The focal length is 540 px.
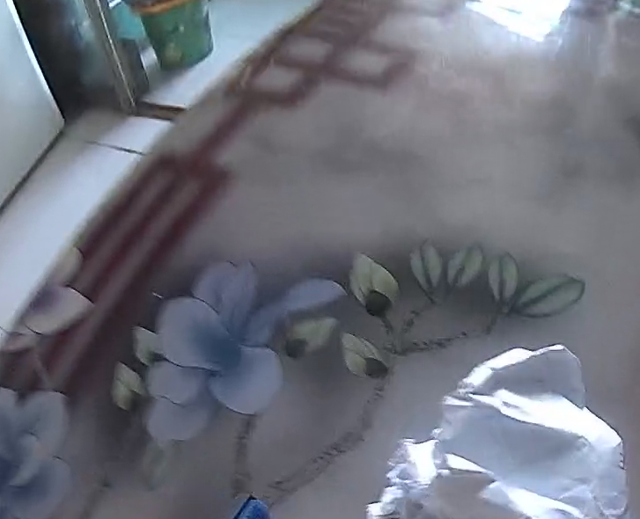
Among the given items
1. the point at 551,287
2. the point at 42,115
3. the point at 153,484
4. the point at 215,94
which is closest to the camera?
the point at 153,484

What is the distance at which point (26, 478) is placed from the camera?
155 millimetres

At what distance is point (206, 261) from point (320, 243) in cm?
4.2

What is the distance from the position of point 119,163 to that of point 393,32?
4.338 feet

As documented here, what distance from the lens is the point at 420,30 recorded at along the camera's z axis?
274mm

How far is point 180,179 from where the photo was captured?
22.2 cm

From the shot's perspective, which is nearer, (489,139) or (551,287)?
(551,287)

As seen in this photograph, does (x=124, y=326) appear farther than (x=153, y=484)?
Yes

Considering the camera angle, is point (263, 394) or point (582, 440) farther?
point (263, 394)

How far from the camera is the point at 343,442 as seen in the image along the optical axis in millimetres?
148

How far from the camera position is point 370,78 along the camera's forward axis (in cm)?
24.9

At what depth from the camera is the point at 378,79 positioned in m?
0.247

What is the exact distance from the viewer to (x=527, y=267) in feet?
0.574

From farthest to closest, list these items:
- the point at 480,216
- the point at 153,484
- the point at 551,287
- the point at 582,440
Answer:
the point at 480,216 → the point at 551,287 → the point at 153,484 → the point at 582,440

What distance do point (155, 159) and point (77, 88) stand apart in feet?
5.469

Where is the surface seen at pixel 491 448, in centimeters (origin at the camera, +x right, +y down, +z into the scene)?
(3.3, 3.7, 9.8)

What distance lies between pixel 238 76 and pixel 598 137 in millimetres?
174

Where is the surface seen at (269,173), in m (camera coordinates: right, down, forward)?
(-0.021, -0.034, 0.216)

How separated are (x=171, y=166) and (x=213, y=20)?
74.62 inches

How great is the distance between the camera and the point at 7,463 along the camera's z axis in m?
0.159

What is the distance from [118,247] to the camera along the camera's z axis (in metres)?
0.206

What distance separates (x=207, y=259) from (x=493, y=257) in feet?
0.333

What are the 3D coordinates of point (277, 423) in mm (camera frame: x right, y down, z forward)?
(-14, 47, 154)
